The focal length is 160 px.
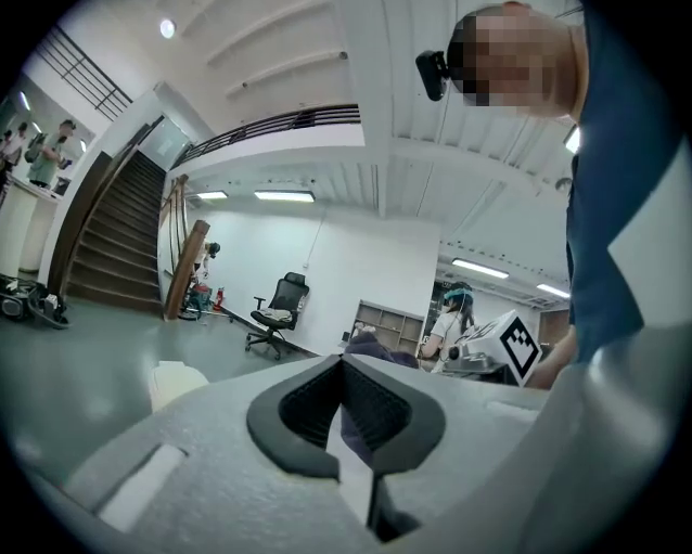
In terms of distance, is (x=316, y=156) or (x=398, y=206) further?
(x=398, y=206)

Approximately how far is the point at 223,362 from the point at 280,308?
1.131m

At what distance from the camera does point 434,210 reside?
2.270m

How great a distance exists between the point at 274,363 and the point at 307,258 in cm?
164.2

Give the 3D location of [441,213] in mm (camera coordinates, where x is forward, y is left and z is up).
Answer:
(2245, -1495, 991)

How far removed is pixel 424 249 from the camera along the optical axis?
234.6 centimetres

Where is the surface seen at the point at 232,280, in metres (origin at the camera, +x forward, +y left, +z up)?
(2.835, 2.224, -0.071)

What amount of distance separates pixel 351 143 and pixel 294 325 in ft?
7.427

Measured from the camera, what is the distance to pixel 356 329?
6.977 ft

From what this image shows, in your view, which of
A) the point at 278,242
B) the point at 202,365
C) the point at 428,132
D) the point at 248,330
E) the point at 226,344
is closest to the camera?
the point at 202,365

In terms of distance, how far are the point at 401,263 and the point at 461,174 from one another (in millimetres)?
1424

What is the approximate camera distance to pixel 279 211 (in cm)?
304.2

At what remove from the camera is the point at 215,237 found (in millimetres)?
3237

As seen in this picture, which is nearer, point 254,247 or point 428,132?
point 428,132

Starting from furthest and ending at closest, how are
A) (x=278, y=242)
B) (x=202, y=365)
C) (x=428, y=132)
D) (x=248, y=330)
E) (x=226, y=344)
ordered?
(x=278, y=242), (x=248, y=330), (x=226, y=344), (x=428, y=132), (x=202, y=365)

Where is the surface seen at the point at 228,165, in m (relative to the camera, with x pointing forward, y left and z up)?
(1.979, 1.896, 1.807)

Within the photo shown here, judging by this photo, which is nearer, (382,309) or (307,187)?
(382,309)

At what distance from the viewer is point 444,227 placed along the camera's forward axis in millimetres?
2542

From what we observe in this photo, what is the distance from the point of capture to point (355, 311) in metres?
2.294

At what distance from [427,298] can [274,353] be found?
87.14 inches

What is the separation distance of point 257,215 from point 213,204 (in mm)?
2102

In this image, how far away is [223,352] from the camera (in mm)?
1422

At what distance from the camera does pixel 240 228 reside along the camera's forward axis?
315.0 centimetres
